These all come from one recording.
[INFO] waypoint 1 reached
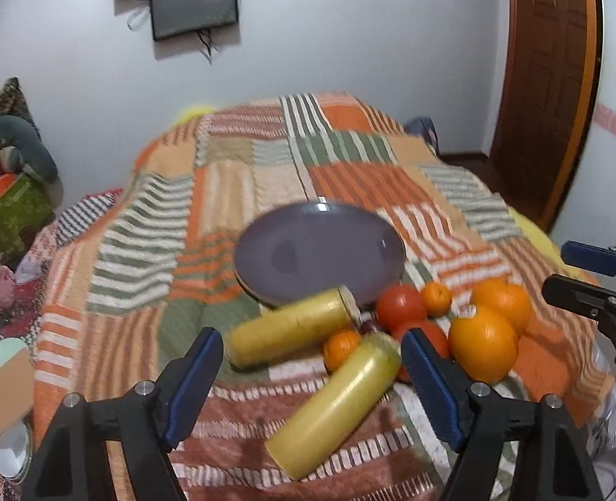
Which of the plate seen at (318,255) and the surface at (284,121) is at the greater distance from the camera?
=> the surface at (284,121)
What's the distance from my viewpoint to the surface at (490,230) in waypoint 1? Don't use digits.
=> thirty-five centimetres
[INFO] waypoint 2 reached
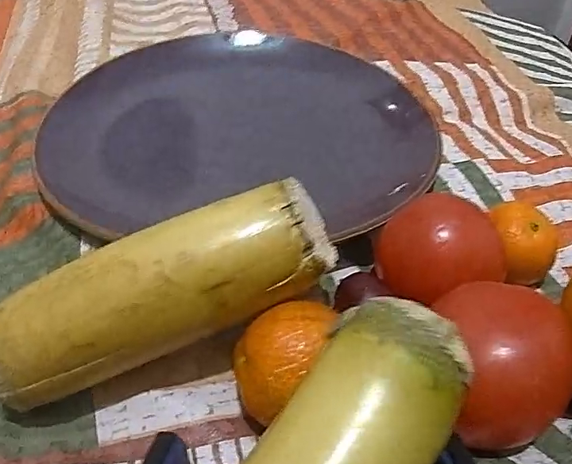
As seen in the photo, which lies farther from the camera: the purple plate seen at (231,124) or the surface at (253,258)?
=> the purple plate seen at (231,124)
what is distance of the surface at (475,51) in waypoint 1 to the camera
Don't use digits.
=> one hundred thirty-three centimetres
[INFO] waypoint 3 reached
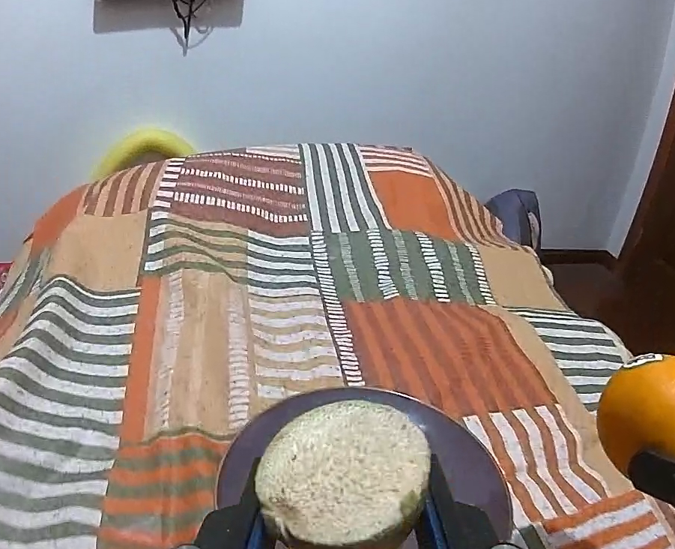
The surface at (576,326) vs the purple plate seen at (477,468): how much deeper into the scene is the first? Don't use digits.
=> twenty centimetres
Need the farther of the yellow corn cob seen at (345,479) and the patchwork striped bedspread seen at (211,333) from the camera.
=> the patchwork striped bedspread
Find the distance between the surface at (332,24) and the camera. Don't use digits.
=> one hundred twenty-two centimetres
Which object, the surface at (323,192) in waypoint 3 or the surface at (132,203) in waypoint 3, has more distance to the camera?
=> the surface at (323,192) in waypoint 3
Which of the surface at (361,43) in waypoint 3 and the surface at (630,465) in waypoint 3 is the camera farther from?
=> the surface at (361,43) in waypoint 3
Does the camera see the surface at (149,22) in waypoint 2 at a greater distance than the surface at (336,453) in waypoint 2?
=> yes
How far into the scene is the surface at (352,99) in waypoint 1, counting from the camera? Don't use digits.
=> seventy-five centimetres
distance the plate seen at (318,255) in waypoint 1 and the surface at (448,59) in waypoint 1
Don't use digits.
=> one hundred eighty-five centimetres
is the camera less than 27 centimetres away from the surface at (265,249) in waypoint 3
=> no
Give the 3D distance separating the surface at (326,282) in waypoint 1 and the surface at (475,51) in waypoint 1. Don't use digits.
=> two hundred eleven centimetres
